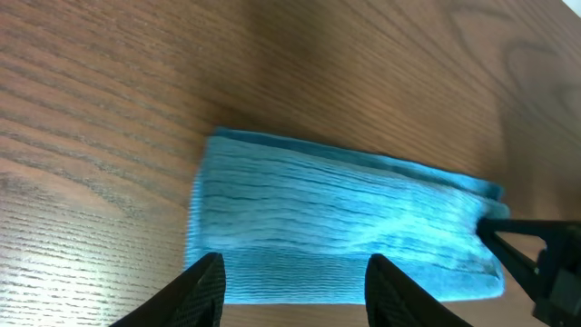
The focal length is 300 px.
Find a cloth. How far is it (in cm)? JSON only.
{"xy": [305, 205], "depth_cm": 21.2}
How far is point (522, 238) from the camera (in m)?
0.332
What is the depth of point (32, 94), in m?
0.159
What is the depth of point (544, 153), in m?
0.346
